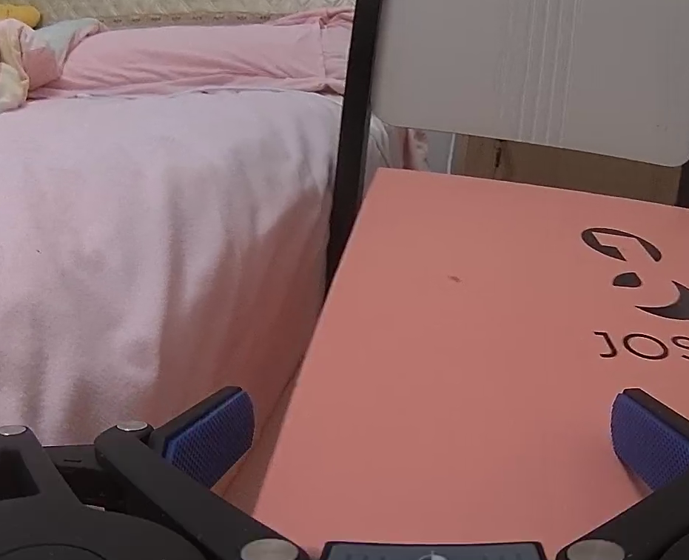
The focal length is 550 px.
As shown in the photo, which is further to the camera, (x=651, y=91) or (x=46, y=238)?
(x=651, y=91)

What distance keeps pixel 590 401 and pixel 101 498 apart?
0.14m

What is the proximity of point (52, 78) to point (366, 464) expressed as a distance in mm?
987

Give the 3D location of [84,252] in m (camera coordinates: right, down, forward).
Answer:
(-0.106, -0.010, 0.208)

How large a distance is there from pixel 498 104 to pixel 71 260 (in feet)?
1.23

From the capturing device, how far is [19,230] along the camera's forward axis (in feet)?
0.62

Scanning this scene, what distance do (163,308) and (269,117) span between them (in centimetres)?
32.3

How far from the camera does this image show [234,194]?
0.32 meters

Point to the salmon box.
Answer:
(511,326)

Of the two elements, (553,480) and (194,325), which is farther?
(194,325)

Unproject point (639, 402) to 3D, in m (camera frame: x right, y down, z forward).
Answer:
(0.070, 0.031, 0.119)

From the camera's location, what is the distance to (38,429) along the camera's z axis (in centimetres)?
13.8

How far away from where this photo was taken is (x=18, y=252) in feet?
0.58

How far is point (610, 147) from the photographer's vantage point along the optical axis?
0.44 m

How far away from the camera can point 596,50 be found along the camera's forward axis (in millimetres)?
419

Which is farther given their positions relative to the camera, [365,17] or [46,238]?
[365,17]

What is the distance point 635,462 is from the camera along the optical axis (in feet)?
0.38

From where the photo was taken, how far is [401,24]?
0.45 meters
